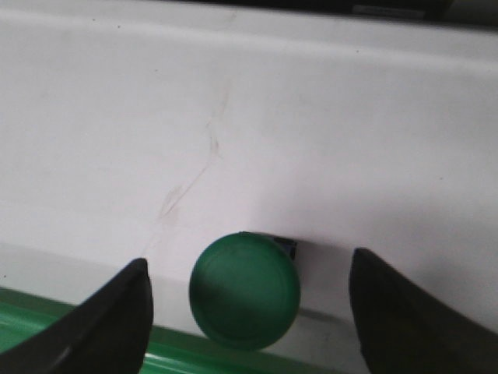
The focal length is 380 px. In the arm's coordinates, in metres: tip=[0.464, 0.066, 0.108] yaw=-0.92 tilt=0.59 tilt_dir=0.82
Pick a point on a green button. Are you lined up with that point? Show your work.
Green button: pixel (244, 280)
Where the gripper would land: (261, 281)
Offset right in the image ≈ -0.005 m
Offset up in the image ≈ 0.000 m
Image right, in the arm's axes = (cos(yaw), sin(yaw)) = (cos(-0.92), sin(-0.92)) = (0.606, -0.796)
Image up, in the arm's axes = (-sin(yaw), cos(yaw)) = (0.796, 0.606)
Move = offset right × image right + offset up × image up = -0.005 × (0.606, -0.796) + 0.000 × (0.796, 0.606) = (-0.003, 0.004) m
New position = tip + move = (0.464, 0.066) + (-0.003, 0.004) = (0.461, 0.070) m
Length of the move = √((-0.003)² + 0.004²) = 0.005 m
Lined up (within 0.02 m)? 0.005 < 0.02, so yes
